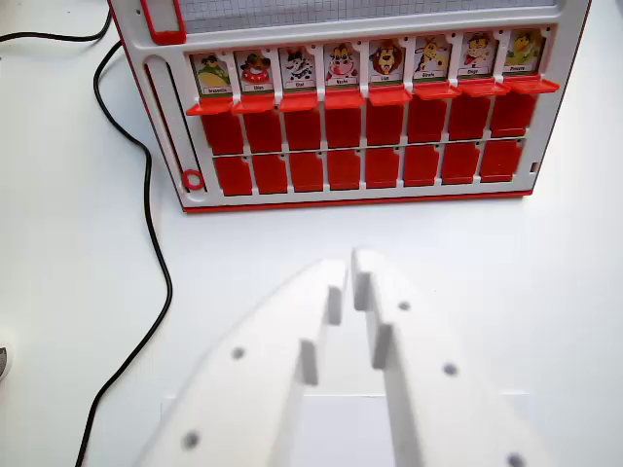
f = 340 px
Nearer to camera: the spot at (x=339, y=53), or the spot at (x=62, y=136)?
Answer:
spot at (x=339, y=53)
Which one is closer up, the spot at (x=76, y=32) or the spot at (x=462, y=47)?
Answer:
spot at (x=462, y=47)
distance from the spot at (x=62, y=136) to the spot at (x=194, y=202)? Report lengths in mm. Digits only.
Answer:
165
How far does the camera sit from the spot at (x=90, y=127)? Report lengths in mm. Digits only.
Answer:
342
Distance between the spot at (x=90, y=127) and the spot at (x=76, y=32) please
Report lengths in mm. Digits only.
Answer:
145
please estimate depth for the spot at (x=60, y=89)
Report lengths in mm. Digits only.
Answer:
364
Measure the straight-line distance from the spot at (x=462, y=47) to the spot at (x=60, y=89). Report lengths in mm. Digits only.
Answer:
397
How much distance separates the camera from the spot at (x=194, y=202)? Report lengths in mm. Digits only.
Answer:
303
